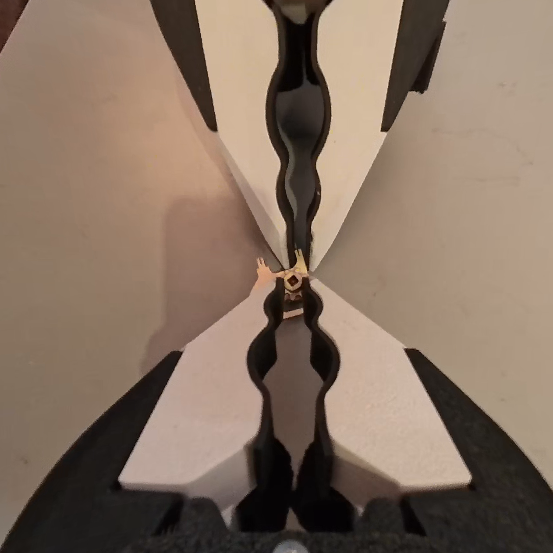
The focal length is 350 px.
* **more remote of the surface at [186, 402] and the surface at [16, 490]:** the surface at [16, 490]
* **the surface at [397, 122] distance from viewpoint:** 187 millimeters
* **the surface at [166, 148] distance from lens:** 195 millimeters
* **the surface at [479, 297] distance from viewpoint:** 160 millimeters
